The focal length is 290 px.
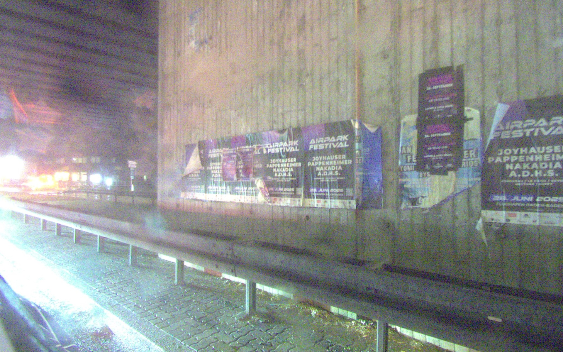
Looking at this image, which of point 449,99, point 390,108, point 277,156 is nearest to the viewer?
point 449,99

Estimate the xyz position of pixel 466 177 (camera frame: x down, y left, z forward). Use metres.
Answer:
(0.02, -1.43, 2.20)

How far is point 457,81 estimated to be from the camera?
7.35 feet

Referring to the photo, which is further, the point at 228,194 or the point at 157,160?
the point at 157,160

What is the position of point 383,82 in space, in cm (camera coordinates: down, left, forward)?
(-82, -97, 267)

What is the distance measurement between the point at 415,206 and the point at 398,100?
917 mm

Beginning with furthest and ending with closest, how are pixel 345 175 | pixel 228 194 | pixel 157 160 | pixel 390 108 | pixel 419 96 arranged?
1. pixel 157 160
2. pixel 228 194
3. pixel 345 175
4. pixel 390 108
5. pixel 419 96

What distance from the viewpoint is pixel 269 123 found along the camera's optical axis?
3.45m

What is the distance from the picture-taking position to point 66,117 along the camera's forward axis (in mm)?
16840

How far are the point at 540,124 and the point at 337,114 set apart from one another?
152cm

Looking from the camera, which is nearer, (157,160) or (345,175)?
(345,175)

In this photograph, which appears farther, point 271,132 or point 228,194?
point 228,194

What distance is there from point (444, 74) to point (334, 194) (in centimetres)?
136

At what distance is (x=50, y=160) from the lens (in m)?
60.2

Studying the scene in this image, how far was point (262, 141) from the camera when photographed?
3.50 metres

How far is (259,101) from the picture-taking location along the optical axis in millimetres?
3542

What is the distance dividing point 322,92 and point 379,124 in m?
0.68

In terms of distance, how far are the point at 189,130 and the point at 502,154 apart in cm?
384

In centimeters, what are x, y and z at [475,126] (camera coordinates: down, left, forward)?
(-35, -147, 217)

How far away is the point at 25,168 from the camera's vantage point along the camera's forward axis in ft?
227

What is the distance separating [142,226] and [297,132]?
7.24m

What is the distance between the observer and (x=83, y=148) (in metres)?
57.9

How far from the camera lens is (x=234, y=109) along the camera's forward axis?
385cm
